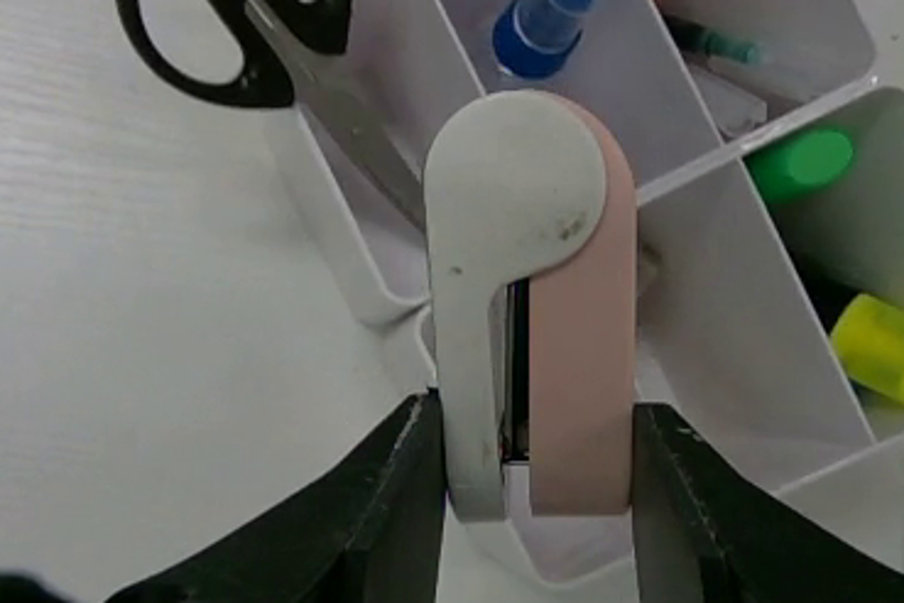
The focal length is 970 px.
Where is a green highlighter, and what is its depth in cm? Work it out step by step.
Pixel: (797, 165)
Endpoints: (758, 185), (850, 139)
Apparent size = √((850 - 758)² + (185 - 139)²) = 103 px
Actual size ≈ 2.9 cm
Distance from the camera = focal length · actual size / apparent size = 970 · 2.9 / 103 = 27.3 cm
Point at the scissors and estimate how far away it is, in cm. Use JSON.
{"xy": [290, 40], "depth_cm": 26.9}
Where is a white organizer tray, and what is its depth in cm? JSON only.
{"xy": [731, 337], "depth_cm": 31.7}
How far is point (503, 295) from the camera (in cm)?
13.9
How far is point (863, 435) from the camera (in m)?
0.276
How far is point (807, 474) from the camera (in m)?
0.279
